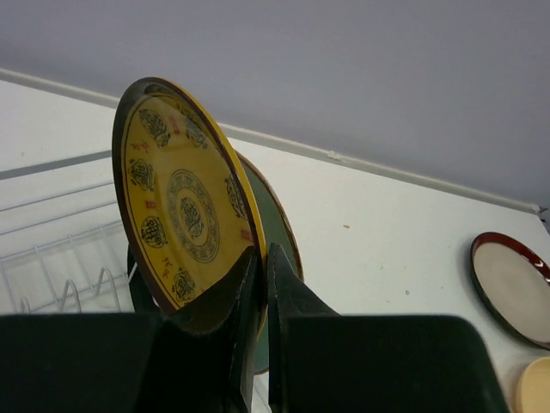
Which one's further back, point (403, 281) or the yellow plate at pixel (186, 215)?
Point (403, 281).
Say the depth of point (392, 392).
3.0 cm.
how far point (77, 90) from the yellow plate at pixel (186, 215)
41.9 cm.
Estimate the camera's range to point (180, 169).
18.5 cm.
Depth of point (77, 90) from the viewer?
49.2 cm.
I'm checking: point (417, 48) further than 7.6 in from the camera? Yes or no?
Yes.
